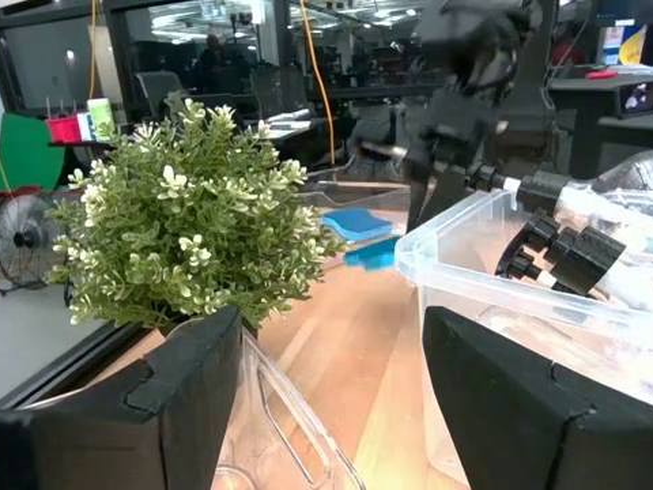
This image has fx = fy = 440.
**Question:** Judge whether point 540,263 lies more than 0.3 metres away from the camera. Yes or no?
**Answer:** no

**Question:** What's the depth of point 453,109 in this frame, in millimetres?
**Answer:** Roughly 411 millimetres from the viewpoint.

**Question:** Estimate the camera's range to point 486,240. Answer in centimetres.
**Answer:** 30.2 centimetres, roughly.

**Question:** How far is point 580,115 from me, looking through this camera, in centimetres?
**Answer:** Looks like 125.7 centimetres.

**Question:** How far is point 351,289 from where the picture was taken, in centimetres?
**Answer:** Looks like 51.2 centimetres.

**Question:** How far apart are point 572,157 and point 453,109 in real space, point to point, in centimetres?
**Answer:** 107.7 centimetres or so.

